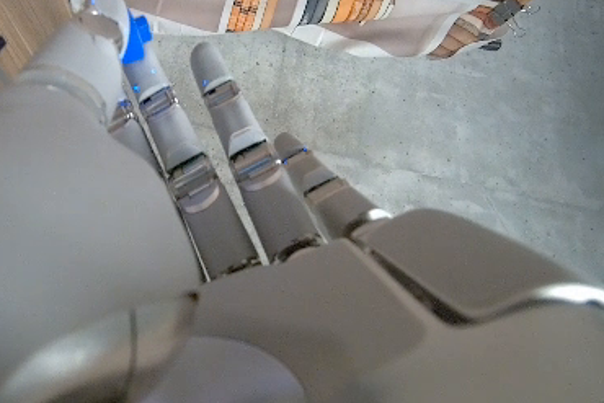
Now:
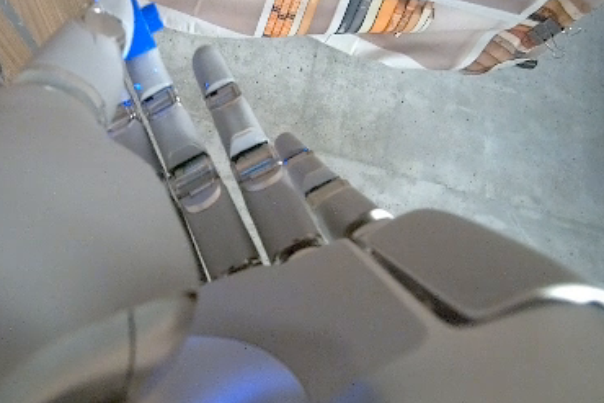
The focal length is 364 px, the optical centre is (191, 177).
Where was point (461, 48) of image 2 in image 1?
[425, 33]
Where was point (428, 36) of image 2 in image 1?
[392, 23]
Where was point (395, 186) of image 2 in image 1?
[370, 176]
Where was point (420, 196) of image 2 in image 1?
[395, 185]
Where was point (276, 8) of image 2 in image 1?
[238, 3]
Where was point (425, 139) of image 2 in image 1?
[397, 127]
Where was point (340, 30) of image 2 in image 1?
[303, 21]
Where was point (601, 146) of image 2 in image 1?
[571, 124]
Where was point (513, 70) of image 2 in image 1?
[481, 54]
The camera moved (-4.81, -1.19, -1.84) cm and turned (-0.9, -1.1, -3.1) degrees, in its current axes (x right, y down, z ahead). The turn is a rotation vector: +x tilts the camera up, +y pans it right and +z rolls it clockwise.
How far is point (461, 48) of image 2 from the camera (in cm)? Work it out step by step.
In image 1: (425, 33)
Lens distortion: small, but non-square pixels can throw off triangulation
Estimated depth ≈ 75.7 cm
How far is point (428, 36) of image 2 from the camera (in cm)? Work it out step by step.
In image 1: (392, 23)
Lens distortion: small, but non-square pixels can throw off triangulation
Estimated depth ≈ 75.9 cm
